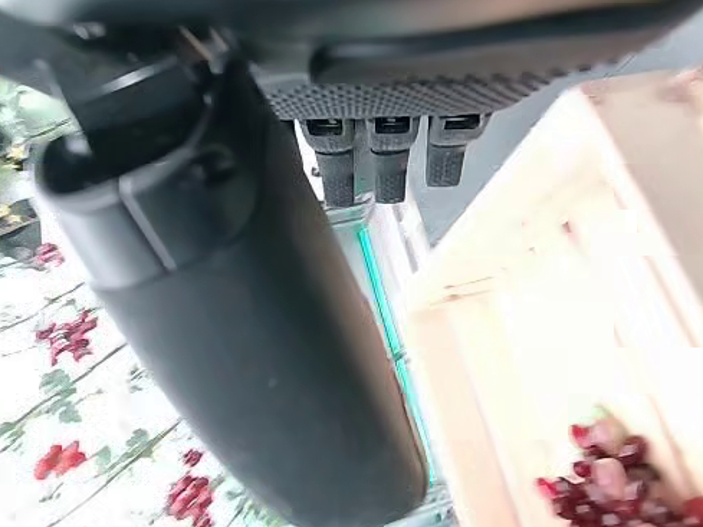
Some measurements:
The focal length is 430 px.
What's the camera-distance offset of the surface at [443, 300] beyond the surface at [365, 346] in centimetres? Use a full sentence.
Seen from the camera, the surface at [443, 300] lies further off than the surface at [365, 346] by about 47.2 centimeters.
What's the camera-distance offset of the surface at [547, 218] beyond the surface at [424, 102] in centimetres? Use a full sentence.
Seen from the camera, the surface at [547, 218] lies further off than the surface at [424, 102] by about 31.9 centimeters.
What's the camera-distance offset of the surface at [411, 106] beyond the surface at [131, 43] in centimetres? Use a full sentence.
Seen from the camera, the surface at [411, 106] lies further off than the surface at [131, 43] by about 2.2 centimeters.
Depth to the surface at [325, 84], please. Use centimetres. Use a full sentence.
Measured from the camera, the surface at [325, 84] is 5.9 centimeters away.
